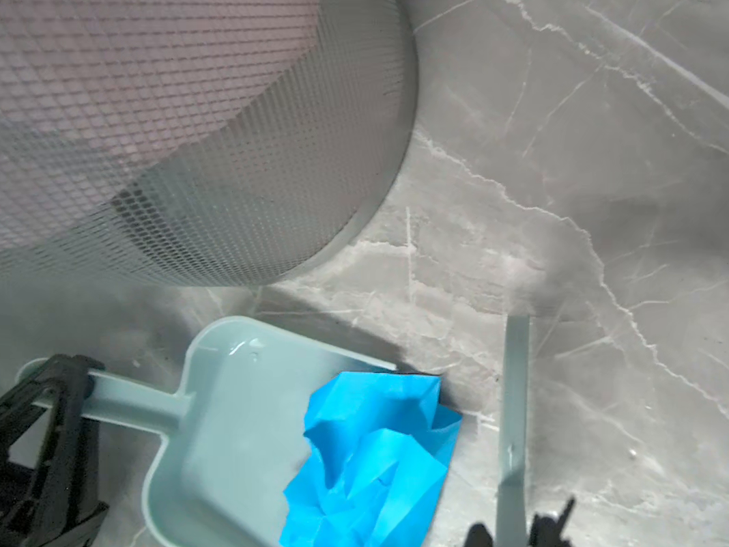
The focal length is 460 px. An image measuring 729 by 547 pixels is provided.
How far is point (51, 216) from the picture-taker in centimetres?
19.4

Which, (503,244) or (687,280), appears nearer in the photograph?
(687,280)

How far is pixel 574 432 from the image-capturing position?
205 mm

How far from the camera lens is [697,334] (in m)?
0.181

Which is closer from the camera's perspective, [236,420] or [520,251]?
[520,251]

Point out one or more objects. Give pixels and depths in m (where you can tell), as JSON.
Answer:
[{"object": "pale blue brush", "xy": [515, 399]}, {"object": "pale blue dustpan", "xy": [227, 428], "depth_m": 0.307}]

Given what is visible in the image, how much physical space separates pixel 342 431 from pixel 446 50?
20.4 centimetres

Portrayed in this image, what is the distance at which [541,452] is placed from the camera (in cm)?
21.3

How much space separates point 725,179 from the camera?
0.593 ft

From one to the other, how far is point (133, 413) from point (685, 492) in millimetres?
290

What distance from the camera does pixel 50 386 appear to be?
285 millimetres

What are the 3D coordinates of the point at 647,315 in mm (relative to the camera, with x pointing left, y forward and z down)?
(-135, 193, 19)

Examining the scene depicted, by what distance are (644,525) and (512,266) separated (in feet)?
0.438

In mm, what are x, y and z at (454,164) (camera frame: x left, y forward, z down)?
(-51, 251, -57)

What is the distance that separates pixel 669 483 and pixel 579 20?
0.737ft

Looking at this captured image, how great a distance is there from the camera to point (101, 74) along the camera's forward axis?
15.4cm

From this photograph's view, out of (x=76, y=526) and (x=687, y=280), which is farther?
(x=76, y=526)

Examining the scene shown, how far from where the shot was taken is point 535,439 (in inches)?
8.48
